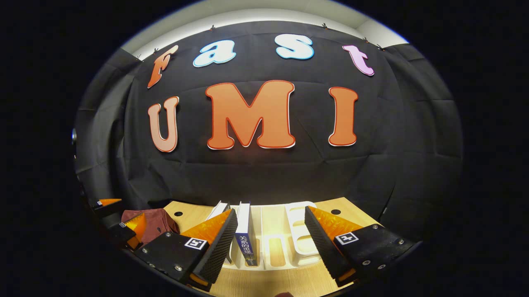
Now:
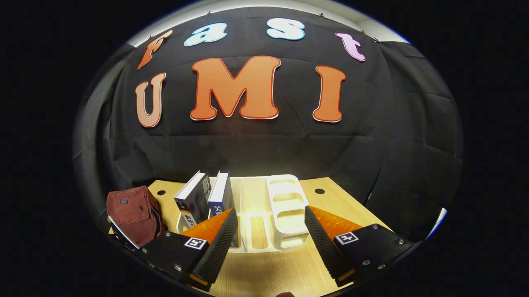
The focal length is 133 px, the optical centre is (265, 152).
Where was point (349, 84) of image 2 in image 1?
[361, 103]
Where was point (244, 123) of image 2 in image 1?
[262, 152]
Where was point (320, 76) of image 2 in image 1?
[334, 98]
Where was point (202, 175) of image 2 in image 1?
[224, 205]
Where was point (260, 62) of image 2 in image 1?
[274, 88]
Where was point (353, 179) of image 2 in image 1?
[368, 197]
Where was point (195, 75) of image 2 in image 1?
[209, 102]
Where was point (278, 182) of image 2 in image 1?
[297, 208]
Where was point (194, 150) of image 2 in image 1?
[213, 177]
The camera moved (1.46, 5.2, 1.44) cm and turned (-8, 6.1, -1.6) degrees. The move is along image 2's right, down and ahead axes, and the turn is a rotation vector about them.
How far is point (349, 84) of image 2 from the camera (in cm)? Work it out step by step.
Match in image 1: (361, 103)
Lens distortion: too large to triangulate
Estimated depth ≈ 46.7 cm
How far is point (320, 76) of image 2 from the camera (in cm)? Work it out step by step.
Match in image 1: (334, 98)
Lens distortion: too large to triangulate
Estimated depth ≈ 44.4 cm
